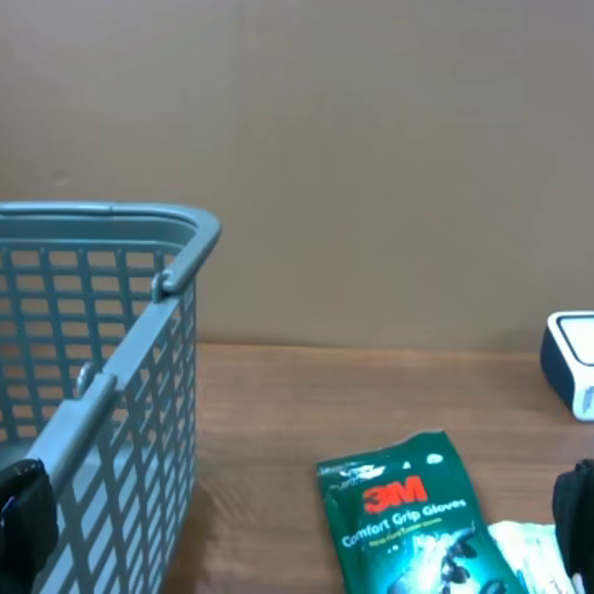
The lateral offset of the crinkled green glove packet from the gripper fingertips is 84 millimeters to the right.
